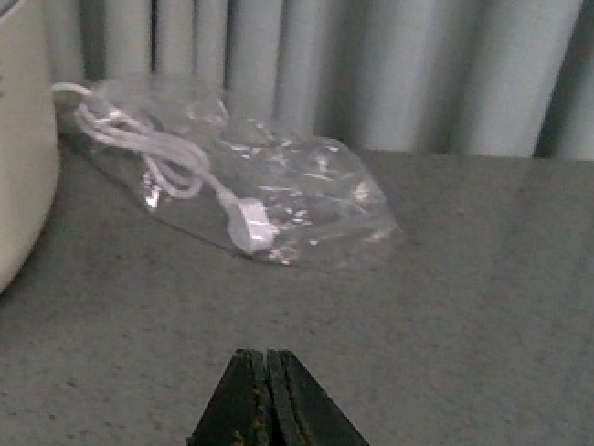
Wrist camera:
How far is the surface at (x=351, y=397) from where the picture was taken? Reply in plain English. From the viewpoint of this photo, the surface at (x=351, y=397) is 37 cm away.
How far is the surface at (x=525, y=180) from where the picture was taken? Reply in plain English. From the viewpoint of this photo, the surface at (x=525, y=180) is 59 cm away.
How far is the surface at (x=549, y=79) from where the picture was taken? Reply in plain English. From the viewpoint of this photo, the surface at (x=549, y=79) is 60 cm away.
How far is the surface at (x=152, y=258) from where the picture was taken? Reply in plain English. From the viewpoint of this photo, the surface at (x=152, y=258) is 45 cm away.
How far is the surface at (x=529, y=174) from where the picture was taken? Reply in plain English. From the viewpoint of this photo, the surface at (x=529, y=174) is 60 cm away.
